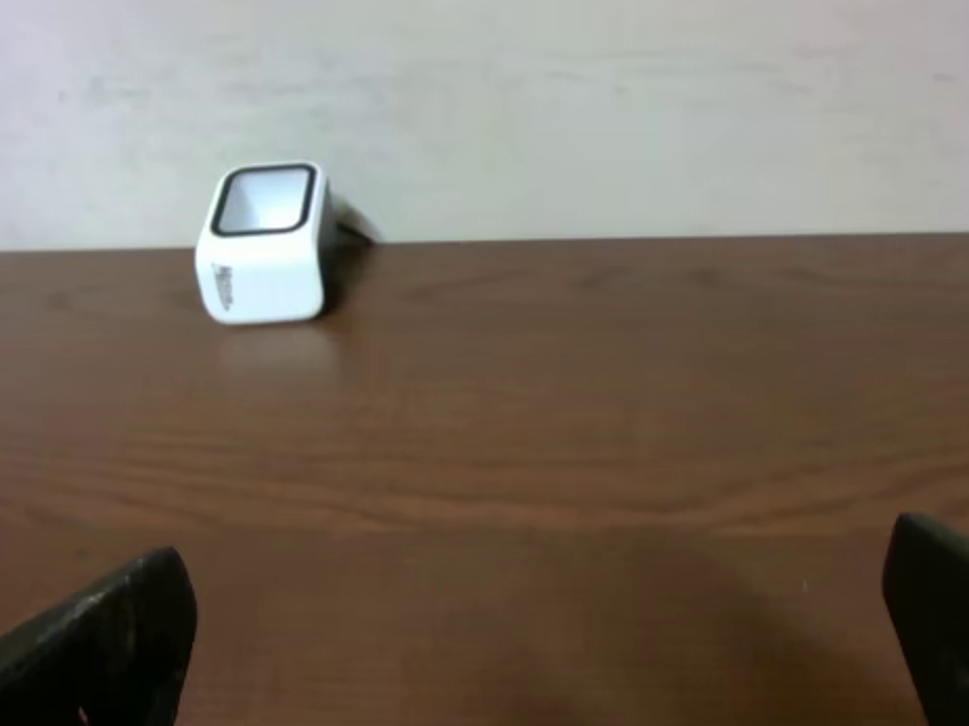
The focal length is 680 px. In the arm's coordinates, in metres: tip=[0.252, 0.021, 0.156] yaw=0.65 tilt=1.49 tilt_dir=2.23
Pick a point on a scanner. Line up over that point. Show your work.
Scanner: at (266, 239)
Where the gripper would land: below the image
Offset right in the image ≈ -0.184 m
Offset up in the image ≈ 0.379 m
Image right, in the arm's axes = (cos(yaw), sin(yaw)) = (cos(0.65), sin(0.65)) = (0.796, 0.605)
Image up, in the arm's axes = (-sin(yaw), cos(yaw)) = (-0.605, 0.796)
Move = offset right * image right + offset up * image up = -0.184 * (0.796, 0.605) + 0.379 * (-0.605, 0.796) = (-0.376, 0.190) m
New position = tip + move = (0.252, 0.021) + (-0.376, 0.190) = (-0.124, 0.211) m
Length of the move = sqrt((-0.376)^2 + 0.190^2) = 0.421 m
Lined up before the move (within 0.02 m)? 0.421 >= 0.02, so no
